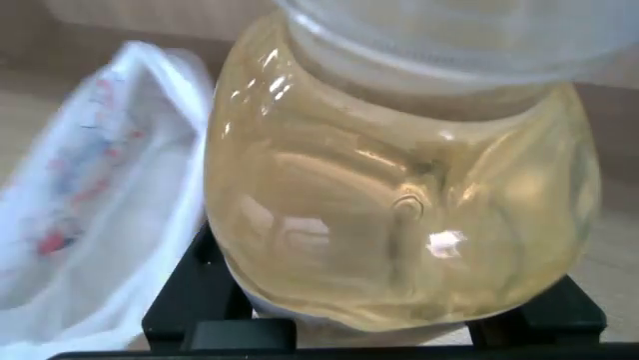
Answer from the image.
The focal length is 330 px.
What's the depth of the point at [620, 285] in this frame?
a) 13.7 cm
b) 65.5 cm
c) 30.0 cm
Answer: c
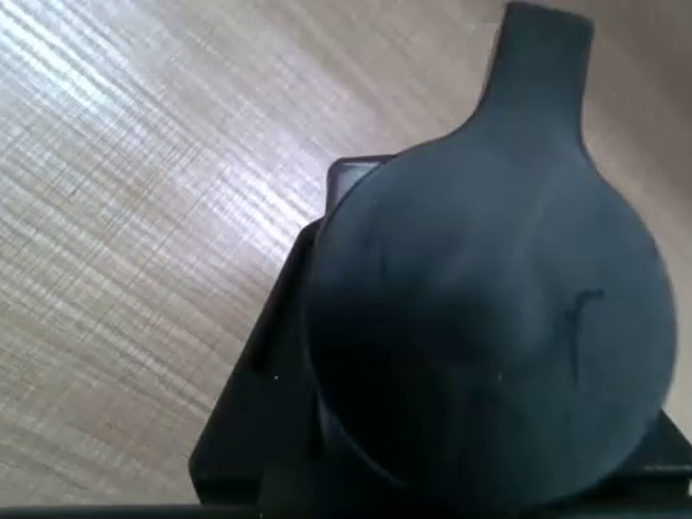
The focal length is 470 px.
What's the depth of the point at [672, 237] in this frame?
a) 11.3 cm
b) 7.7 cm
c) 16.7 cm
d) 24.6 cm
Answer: d
